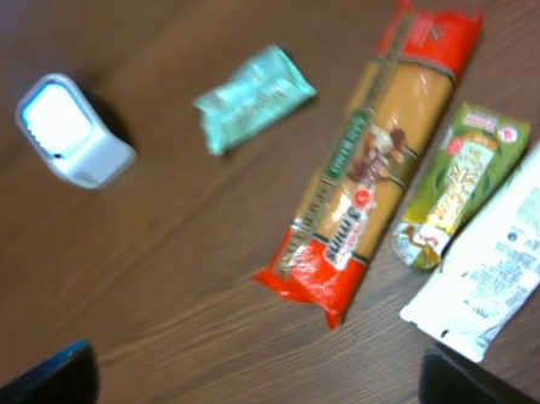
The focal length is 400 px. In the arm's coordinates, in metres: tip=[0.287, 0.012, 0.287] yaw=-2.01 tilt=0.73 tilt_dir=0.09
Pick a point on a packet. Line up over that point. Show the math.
Packet: at (268, 89)
Spot straight below the gripper: (394, 312)
Gap right in the image ≈ -0.117 m
Gap up in the image ≈ 0.237 m
Image right, in the arm's axes = (cos(yaw), sin(yaw)) = (cos(-2.01), sin(-2.01)) = (-0.425, -0.905)
Image up, in the arm's axes = (-sin(yaw), cos(yaw)) = (0.905, -0.425)
Move = gap right × image right + gap up × image up = -0.117 × (-0.425, -0.905) + 0.237 × (0.905, -0.425) = (0.264, 0.005) m
Goal = tip + move = (0.287, 0.012) + (0.264, 0.005) = (0.551, 0.017) m
Distance to move = √(0.264² + 0.005²) = 0.264 m
Lined up already (within 0.02 m)? 0.264 ≥ 0.02, so no
